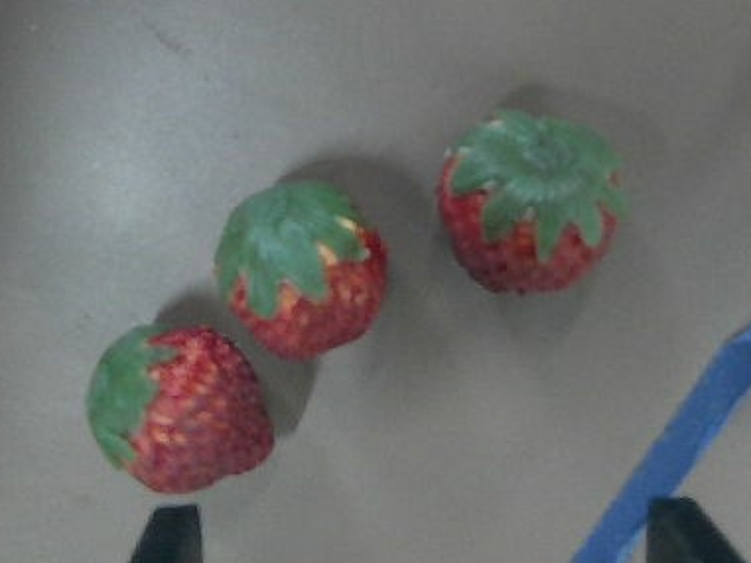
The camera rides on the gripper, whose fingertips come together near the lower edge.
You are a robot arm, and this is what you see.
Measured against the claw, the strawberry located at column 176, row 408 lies left.
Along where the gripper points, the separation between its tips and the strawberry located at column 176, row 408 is 0.9 cm.
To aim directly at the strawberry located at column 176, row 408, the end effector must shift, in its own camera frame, up.
